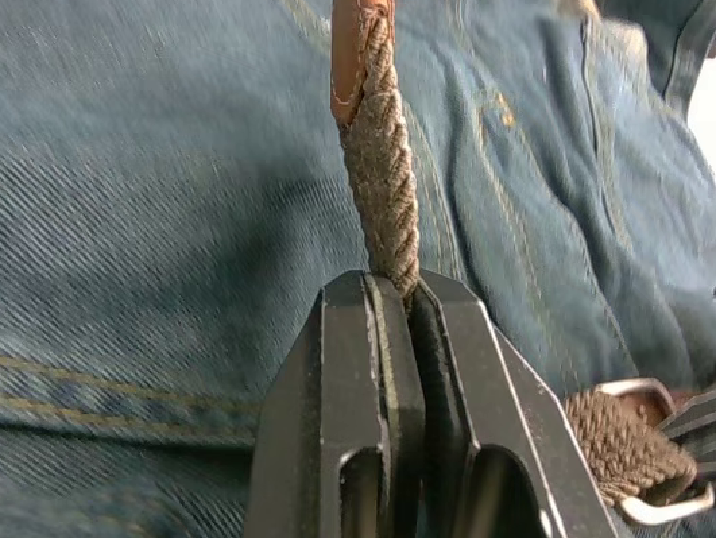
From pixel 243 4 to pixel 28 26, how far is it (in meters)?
0.058

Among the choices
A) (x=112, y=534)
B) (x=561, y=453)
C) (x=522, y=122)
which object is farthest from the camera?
(x=522, y=122)

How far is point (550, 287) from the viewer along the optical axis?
170 mm

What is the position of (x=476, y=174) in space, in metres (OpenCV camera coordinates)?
(0.039, -0.031, 0.175)

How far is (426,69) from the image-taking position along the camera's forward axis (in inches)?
7.44

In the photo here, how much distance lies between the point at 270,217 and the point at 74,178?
0.133 ft

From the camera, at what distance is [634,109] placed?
0.269m

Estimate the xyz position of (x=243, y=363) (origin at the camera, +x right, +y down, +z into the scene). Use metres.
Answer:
(-0.023, 0.019, 0.106)

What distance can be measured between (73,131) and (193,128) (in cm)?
2.5

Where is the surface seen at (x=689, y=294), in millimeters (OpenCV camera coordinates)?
(136, 11, 218)

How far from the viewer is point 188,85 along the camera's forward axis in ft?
0.417

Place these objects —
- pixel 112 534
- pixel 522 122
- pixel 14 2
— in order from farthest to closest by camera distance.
pixel 522 122 → pixel 14 2 → pixel 112 534

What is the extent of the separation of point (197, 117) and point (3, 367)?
0.068 meters

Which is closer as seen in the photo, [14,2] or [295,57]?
[14,2]

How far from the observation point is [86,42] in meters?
0.120

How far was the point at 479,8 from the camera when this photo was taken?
0.231 meters

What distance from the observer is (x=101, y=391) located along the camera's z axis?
0.295 feet

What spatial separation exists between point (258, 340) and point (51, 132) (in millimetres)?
58

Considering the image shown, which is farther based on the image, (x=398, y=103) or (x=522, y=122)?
(x=522, y=122)

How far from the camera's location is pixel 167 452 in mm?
91

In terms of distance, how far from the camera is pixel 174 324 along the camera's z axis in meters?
0.102

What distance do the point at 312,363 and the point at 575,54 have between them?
243mm

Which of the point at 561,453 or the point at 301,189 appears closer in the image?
the point at 561,453
